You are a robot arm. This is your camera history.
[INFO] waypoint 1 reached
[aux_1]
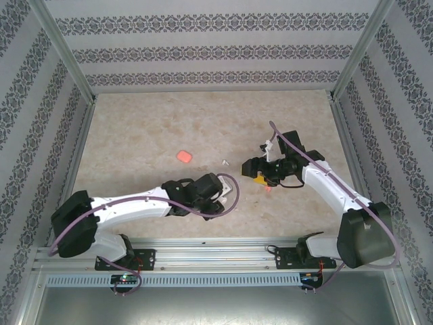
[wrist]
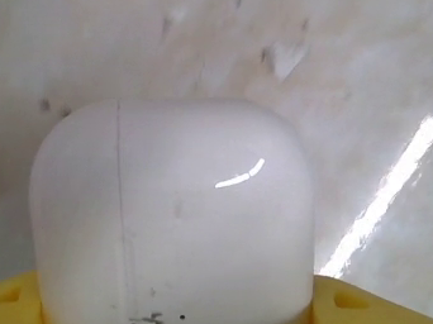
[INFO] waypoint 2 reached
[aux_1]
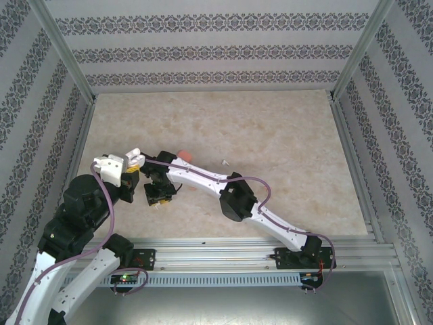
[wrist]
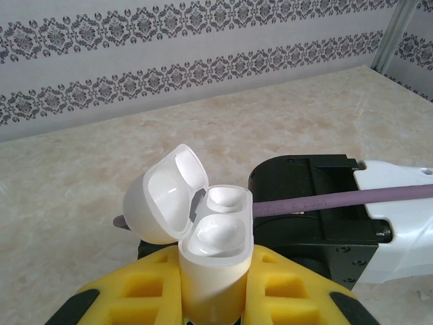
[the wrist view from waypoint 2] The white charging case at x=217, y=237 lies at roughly 82 mm from the camera.
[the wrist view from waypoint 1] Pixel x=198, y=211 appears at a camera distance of 69 mm.
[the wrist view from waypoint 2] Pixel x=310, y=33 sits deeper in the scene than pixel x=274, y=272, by 674 mm.
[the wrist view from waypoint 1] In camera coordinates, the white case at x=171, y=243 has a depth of 69 mm.
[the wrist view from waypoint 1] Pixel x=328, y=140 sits 183 mm from the camera.
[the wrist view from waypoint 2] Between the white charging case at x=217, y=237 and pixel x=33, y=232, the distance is 486 mm.
